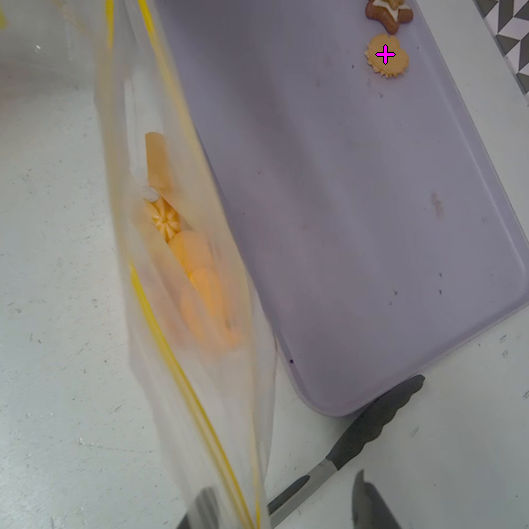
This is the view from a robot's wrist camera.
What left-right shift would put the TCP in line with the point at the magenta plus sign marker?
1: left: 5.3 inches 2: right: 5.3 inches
2
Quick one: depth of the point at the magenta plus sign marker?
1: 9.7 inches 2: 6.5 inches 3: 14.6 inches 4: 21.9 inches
3
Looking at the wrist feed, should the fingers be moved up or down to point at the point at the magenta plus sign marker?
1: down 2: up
2
